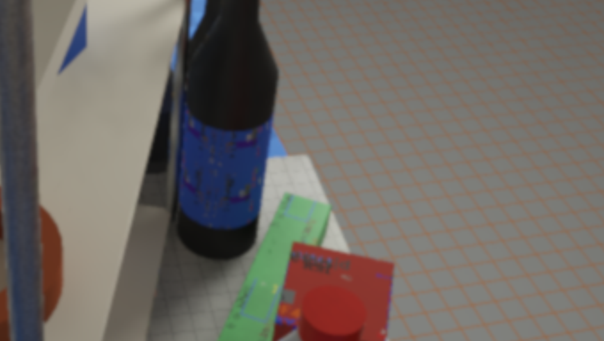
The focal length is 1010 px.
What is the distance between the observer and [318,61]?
2.74 m

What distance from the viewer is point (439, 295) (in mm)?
2140

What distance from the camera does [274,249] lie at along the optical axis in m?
0.90

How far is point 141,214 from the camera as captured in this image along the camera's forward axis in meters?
0.94

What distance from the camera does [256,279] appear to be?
86.8cm

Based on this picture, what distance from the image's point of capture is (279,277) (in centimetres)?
87.4

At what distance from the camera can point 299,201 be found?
951mm
